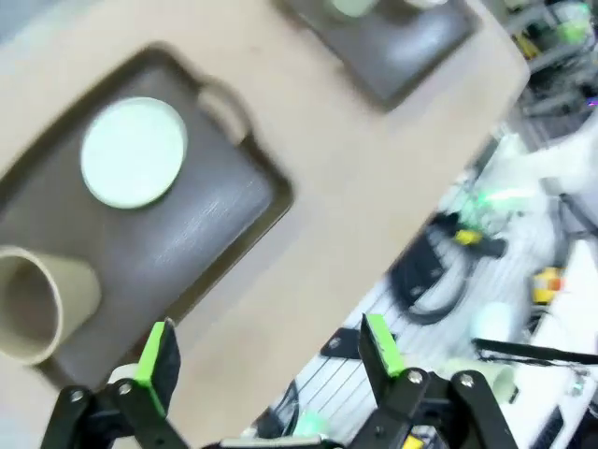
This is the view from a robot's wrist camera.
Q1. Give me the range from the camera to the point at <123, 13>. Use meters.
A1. 0.383 meters

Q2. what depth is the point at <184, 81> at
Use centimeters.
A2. 39.8 centimeters

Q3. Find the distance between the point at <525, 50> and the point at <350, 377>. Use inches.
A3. 89.4 inches

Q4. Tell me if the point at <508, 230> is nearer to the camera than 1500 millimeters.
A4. Yes

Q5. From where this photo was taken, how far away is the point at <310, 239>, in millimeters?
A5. 439 millimeters

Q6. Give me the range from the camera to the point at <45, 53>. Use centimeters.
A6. 34.7 centimeters

